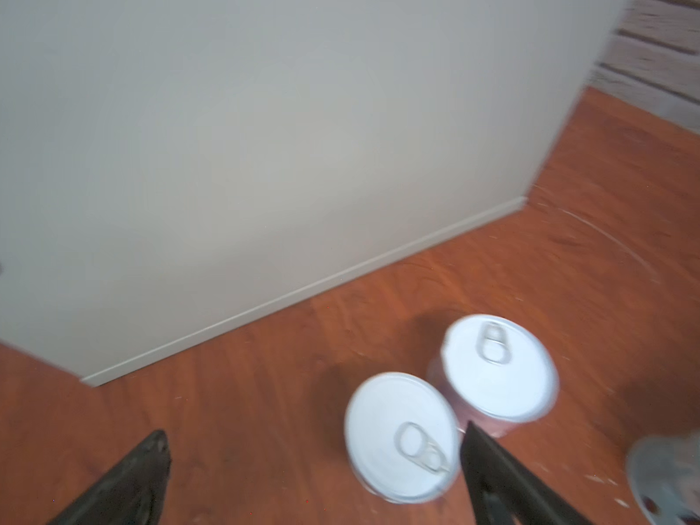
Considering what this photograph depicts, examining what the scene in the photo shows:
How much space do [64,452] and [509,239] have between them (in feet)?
1.70

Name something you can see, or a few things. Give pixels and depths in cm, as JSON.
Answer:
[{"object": "pale-blue can", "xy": [401, 436], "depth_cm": 20.2}]

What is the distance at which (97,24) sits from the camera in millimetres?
121

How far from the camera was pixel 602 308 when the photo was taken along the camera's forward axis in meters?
0.33

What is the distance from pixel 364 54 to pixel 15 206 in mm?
218

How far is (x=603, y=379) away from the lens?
284 millimetres

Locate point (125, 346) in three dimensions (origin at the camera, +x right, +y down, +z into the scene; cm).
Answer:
(-21.7, 7.6, 26.0)

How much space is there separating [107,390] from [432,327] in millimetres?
343

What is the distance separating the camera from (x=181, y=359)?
11.64 inches

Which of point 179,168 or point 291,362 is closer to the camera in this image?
point 179,168

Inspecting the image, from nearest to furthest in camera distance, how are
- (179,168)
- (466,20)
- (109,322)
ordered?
(179,168) < (466,20) < (109,322)

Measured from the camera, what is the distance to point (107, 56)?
129 millimetres

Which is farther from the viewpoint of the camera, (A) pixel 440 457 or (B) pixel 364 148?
(B) pixel 364 148

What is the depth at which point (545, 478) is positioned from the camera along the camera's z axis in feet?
0.79

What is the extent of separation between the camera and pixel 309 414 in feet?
0.87

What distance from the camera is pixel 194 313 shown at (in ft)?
0.89

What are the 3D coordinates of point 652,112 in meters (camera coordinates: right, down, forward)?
(0.489, -0.228, 0.554)

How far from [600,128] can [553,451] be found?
46.2 cm
